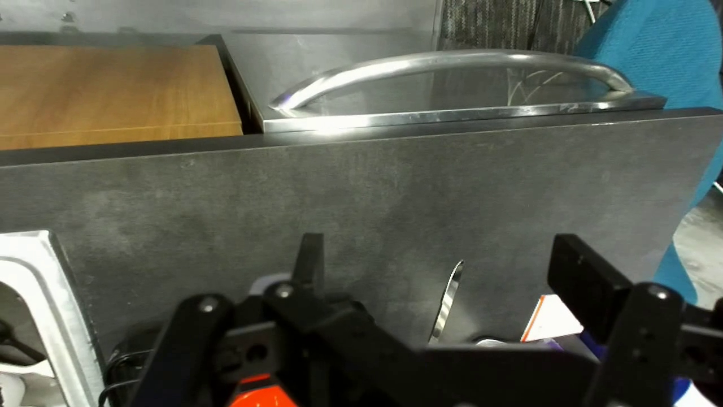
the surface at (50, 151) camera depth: 359 mm.
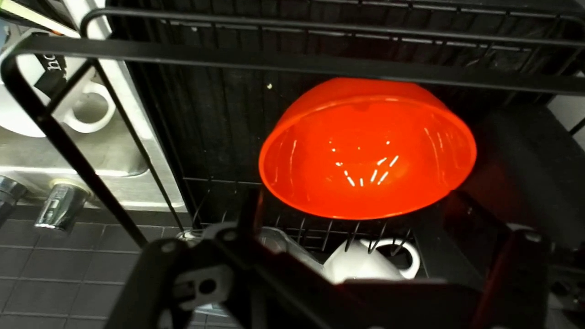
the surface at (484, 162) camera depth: 217 mm.
